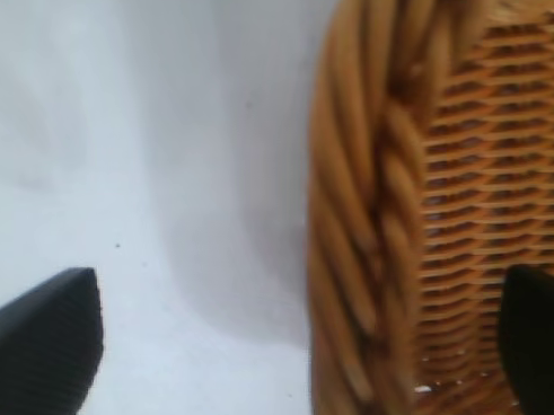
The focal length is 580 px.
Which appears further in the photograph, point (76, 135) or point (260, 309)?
point (260, 309)

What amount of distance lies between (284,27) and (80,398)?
103 mm

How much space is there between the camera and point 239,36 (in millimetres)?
155

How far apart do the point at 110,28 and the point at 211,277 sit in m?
0.078

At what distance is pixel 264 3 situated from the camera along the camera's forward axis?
6.04 inches

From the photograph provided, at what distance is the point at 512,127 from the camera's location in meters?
0.165

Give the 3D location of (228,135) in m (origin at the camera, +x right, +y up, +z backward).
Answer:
(-0.014, 0.020, -0.165)

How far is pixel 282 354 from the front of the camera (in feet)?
0.658

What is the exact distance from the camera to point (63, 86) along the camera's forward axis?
0.149 meters

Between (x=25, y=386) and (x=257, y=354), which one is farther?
(x=257, y=354)

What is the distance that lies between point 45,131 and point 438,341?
133mm

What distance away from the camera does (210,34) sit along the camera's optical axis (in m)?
0.153

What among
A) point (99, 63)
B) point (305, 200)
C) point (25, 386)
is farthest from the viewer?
point (305, 200)

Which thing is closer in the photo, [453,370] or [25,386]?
[25,386]

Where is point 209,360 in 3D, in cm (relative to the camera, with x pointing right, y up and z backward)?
(-2.2, -5.0, -19.4)

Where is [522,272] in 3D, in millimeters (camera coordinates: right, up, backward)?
(48, -13, -114)

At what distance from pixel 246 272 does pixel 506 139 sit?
0.088m

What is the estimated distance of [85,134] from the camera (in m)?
0.155

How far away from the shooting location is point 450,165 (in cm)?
16.6

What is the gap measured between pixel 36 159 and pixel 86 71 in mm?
26

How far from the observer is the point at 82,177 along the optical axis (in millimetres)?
159

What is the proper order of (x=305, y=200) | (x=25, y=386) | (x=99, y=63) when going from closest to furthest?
1. (x=25, y=386)
2. (x=99, y=63)
3. (x=305, y=200)

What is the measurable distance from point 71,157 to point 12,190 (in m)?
0.017
